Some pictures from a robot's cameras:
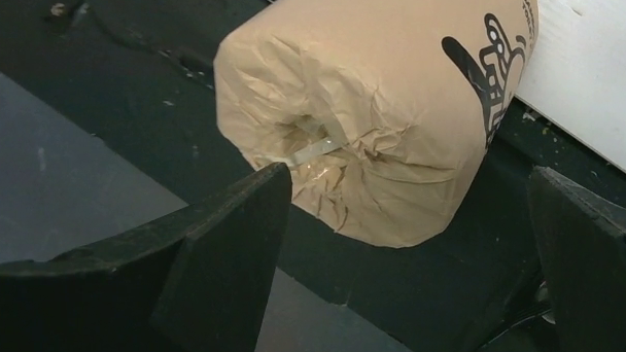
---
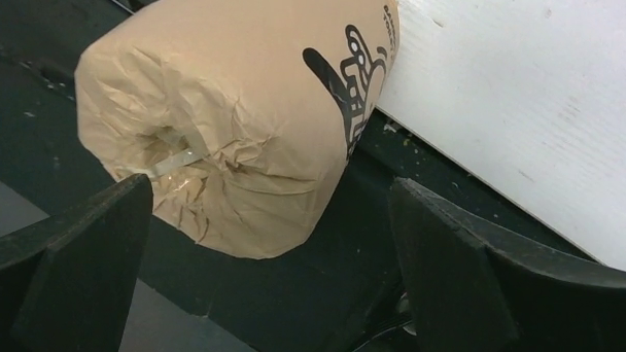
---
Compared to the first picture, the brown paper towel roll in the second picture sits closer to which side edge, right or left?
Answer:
left
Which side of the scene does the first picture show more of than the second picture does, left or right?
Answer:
left
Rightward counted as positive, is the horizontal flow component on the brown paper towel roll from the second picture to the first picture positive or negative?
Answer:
positive
